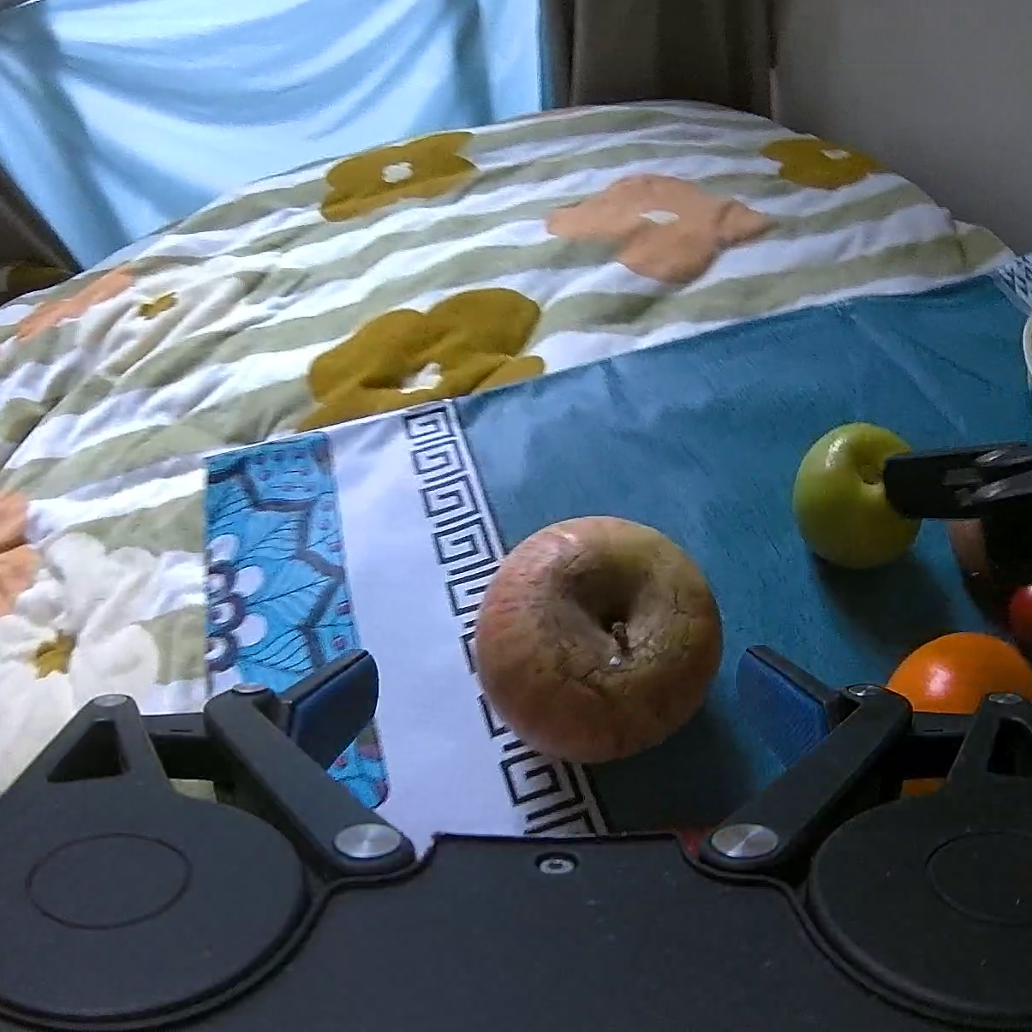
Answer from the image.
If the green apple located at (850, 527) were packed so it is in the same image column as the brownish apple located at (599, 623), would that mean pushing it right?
No.
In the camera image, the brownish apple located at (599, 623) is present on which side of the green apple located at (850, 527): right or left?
Left.
